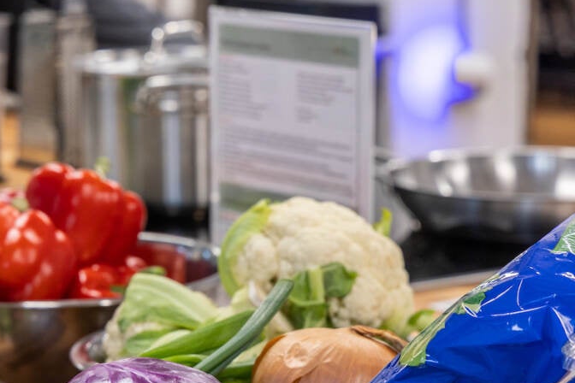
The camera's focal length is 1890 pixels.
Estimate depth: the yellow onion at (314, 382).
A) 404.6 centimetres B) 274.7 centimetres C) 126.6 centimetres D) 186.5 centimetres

C

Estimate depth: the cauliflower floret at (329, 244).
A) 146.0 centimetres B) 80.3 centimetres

A

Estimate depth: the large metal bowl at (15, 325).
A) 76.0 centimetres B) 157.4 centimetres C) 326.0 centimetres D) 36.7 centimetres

B

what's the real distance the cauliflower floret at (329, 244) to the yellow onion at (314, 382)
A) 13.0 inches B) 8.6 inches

B

